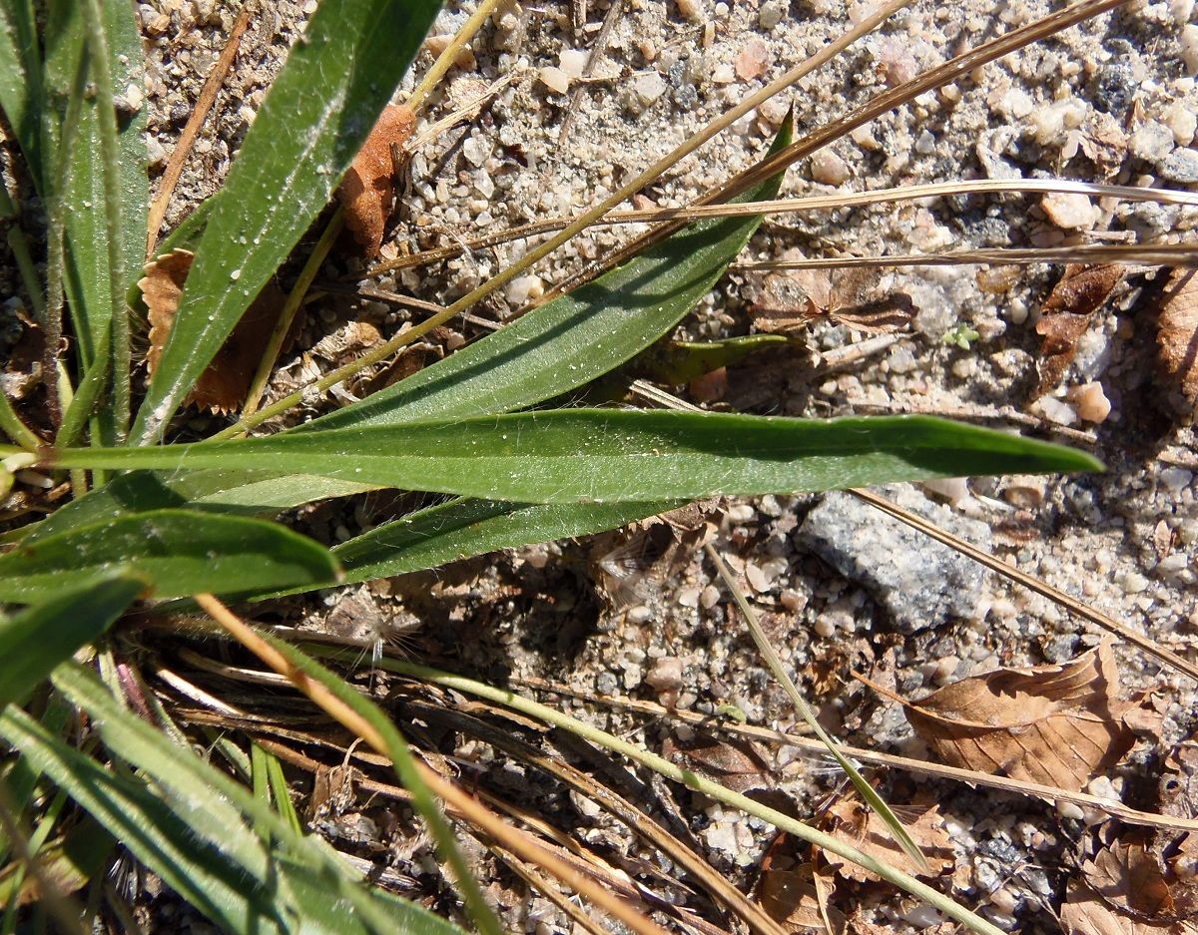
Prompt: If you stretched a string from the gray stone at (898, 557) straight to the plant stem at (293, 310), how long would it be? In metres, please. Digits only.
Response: 0.076

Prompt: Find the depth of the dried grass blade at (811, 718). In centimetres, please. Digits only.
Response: 12.3

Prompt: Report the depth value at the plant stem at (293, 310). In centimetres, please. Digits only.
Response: 12.7

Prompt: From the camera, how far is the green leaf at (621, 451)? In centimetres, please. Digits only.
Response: 10.8

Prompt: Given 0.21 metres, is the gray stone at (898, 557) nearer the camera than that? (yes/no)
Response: yes

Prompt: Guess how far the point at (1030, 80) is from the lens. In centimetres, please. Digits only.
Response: 13.8

